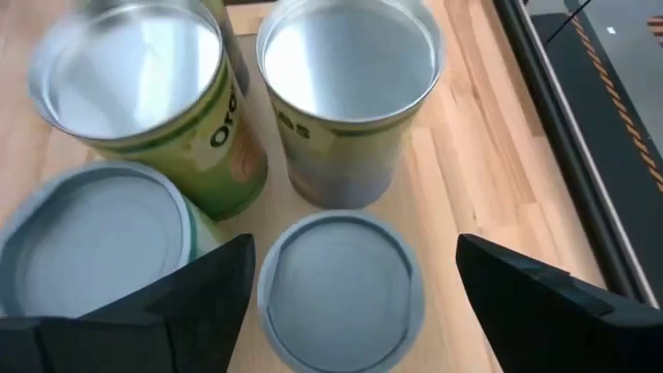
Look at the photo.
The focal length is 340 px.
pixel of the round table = No round table in this image.
can see the pale-topped can = 1.
